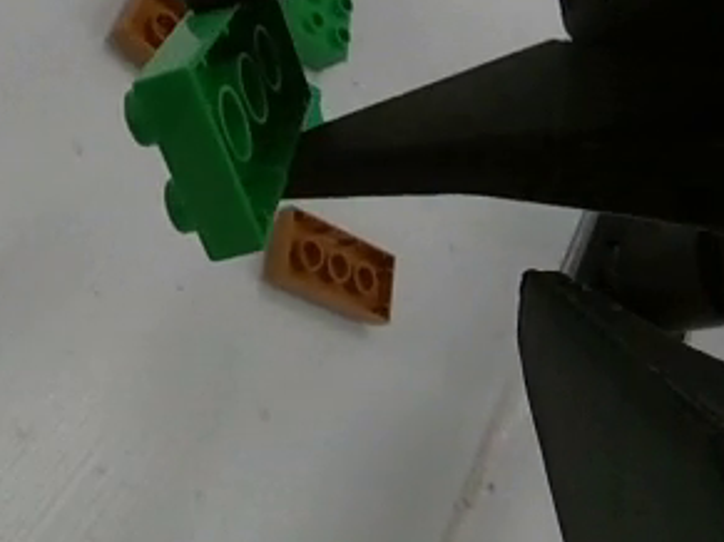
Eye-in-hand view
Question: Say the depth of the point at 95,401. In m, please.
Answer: 0.33m

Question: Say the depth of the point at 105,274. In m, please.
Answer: 0.34m

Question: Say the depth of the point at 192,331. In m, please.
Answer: 0.36m

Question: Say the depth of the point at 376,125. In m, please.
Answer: 0.18m

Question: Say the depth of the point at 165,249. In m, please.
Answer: 0.36m

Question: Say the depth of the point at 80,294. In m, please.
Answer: 0.33m

